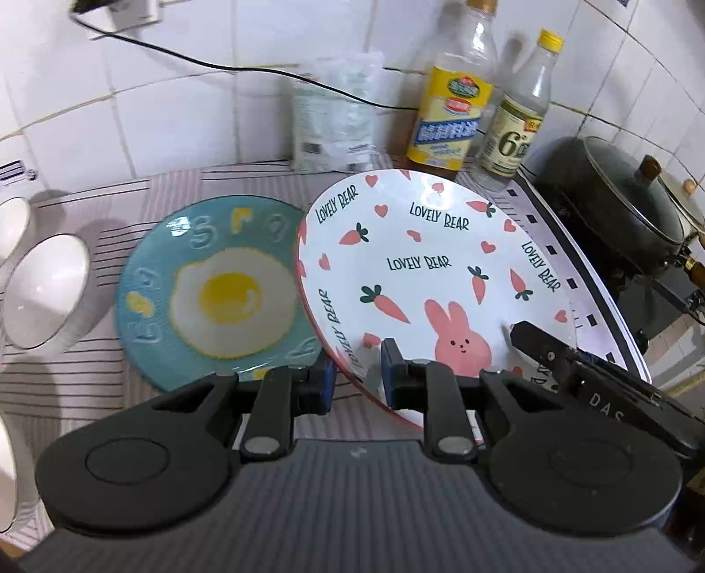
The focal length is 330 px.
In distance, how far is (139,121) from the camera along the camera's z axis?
0.297m

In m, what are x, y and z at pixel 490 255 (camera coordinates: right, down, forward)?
(0.108, -0.024, 0.243)

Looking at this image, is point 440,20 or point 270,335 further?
point 440,20

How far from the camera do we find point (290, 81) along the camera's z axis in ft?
1.036

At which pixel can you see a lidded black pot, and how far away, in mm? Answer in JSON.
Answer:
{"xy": [618, 211], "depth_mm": 351}

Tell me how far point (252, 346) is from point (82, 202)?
328 millimetres

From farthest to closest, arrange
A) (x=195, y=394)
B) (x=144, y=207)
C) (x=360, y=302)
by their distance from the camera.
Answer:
(x=144, y=207) > (x=360, y=302) > (x=195, y=394)

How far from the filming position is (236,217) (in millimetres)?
299

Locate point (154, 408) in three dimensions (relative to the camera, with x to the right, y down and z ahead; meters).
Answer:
(-0.051, 0.032, 0.070)

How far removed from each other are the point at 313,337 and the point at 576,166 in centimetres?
49.2

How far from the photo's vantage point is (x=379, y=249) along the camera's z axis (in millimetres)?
226

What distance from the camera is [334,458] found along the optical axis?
0.059m

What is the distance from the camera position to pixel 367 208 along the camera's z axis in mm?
235

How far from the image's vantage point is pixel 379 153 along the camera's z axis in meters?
0.435

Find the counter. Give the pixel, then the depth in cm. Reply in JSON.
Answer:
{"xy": [229, 185], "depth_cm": 36.3}

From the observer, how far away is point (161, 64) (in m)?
0.250

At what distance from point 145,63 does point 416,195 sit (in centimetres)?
32.0

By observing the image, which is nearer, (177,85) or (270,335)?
(270,335)

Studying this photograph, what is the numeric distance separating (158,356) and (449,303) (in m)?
0.217

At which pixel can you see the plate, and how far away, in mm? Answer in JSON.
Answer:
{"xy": [433, 273], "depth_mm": 228}
